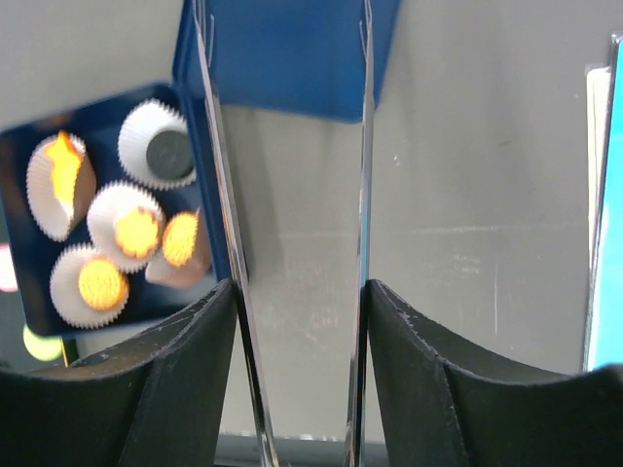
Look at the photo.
**Question:** Can you confirm whether the orange round dotted biscuit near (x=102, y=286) is narrower than 0.9 inches?
[a] No [b] Yes
**Answer:** [a] No

**Question:** Relative to the blue lid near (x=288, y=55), tell me if the round orange cookie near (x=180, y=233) is right or left in the image.
[a] left [b] right
**Answer:** [a] left

**Question:** When the orange round dotted biscuit is moved to the blue lid, does it go right or left in the photo?
[a] right [b] left
**Answer:** [a] right

**Question:** With the orange round dotted biscuit as the fixed target, is the blue lid moved down or up in the image?
[a] up [b] down
**Answer:** [b] down

**Question:** To get to the round orange cookie, what vertical direction in the photo does the blue lid need to move in?
[a] down [b] up
**Answer:** [a] down

